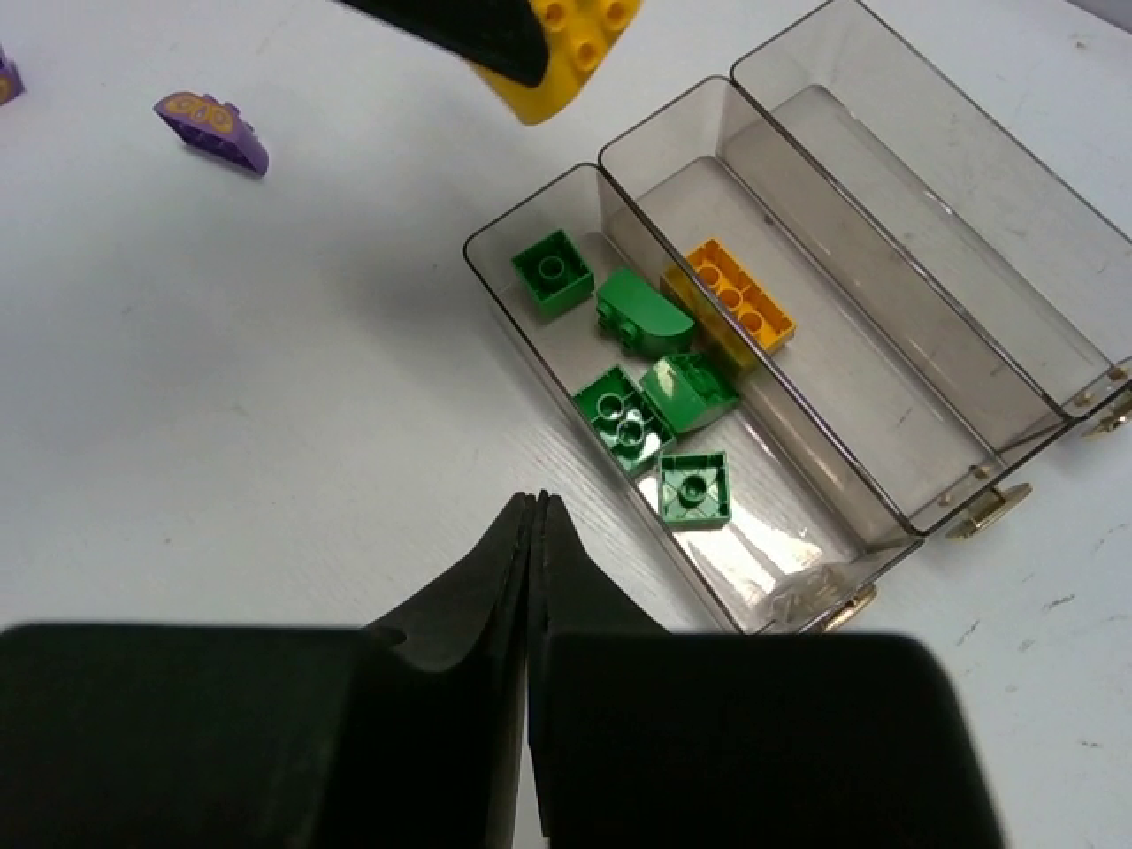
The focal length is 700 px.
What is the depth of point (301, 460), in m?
0.371
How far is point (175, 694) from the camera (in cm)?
3.2
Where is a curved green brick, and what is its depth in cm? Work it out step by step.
Pixel: (646, 322)
Edge pixels: (600, 287), (678, 350)
Span in the image = sqrt((678 - 600)**2 + (350 - 287)**2) = 100 px
Real span ~ 5.0 cm
Distance = focal length * real span / span in the image = 700 * 5.0 / 100 = 35.0 cm
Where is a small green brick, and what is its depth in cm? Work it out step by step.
Pixel: (552, 269)
Edge pixels: (536, 243), (574, 307)
Span in the image = sqrt((574 - 536)**2 + (307 - 243)**2) = 74 px
Real span ~ 3.8 cm
Distance = focal length * real span / span in the image = 700 * 3.8 / 74 = 35.9 cm
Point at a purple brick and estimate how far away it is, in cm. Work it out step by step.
Pixel: (209, 124)
Edge pixels: (160, 103), (262, 146)
Span in the image = sqrt((262 - 160)**2 + (146 - 103)**2) = 111 px
Real span ~ 6.3 cm
Distance = focal length * real span / span in the image = 700 * 6.3 / 111 = 39.7 cm
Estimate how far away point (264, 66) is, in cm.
44.6
